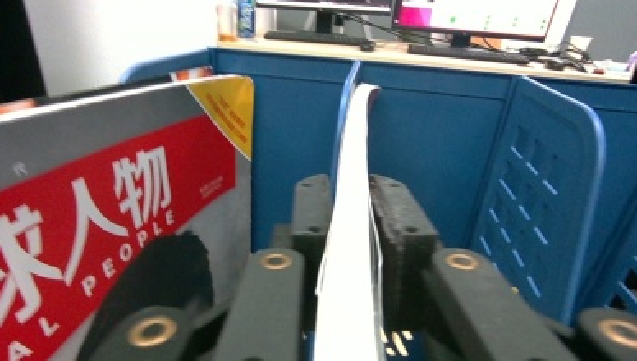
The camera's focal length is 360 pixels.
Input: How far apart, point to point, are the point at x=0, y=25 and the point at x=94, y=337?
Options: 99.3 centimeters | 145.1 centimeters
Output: 145.1 centimeters
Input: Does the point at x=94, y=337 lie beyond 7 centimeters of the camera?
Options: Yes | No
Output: Yes
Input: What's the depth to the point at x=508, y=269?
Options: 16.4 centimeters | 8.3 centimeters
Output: 16.4 centimeters
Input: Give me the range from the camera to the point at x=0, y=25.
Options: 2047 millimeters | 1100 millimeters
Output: 1100 millimeters
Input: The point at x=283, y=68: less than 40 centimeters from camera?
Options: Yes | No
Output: Yes
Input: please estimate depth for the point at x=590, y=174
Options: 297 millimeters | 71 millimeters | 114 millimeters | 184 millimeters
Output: 114 millimeters
